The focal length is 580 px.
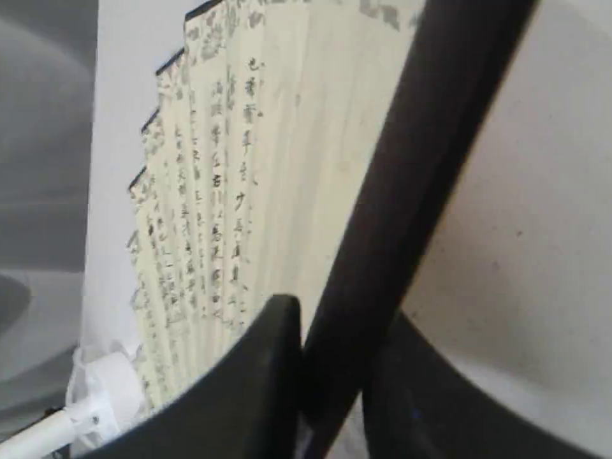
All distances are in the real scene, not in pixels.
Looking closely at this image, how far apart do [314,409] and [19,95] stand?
144.6 cm

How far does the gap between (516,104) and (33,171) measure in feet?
5.163

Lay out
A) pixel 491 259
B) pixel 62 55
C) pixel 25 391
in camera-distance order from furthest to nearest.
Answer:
1. pixel 25 391
2. pixel 62 55
3. pixel 491 259

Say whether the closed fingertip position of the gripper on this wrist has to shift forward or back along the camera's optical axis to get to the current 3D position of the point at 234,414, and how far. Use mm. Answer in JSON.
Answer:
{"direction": "back", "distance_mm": 50}

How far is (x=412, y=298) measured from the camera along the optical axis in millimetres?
199

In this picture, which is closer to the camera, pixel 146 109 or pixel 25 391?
pixel 146 109

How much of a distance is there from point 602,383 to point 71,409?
571 mm

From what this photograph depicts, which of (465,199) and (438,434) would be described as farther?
(465,199)

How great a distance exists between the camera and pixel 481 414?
0.071 metres

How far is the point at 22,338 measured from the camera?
200.2 cm

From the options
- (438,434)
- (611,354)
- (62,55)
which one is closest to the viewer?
(438,434)

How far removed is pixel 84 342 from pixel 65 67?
2.568 feet

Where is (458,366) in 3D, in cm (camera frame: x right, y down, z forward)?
(5.0, 4.4, 18.8)

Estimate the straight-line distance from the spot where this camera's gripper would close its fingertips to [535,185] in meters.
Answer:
0.068

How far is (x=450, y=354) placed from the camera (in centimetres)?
19.0

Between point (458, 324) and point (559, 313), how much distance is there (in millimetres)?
38

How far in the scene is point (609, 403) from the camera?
5.71 inches

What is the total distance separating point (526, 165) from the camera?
5.78 inches

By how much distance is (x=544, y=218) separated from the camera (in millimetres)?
147

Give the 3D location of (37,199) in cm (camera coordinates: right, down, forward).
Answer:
(-72.4, -8.2, 159.3)

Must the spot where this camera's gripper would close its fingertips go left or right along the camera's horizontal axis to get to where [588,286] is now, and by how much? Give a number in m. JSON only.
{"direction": "right", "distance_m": 0.065}

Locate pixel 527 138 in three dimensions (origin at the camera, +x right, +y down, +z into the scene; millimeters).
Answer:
(57, -23, 144)

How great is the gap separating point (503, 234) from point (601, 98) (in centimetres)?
4.6

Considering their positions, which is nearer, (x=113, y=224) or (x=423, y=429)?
(x=423, y=429)

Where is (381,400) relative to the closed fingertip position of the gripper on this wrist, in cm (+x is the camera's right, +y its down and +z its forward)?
(0.7, 0.3, -3.2)

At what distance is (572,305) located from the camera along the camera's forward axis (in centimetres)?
14.7

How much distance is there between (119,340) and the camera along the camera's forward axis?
618 millimetres
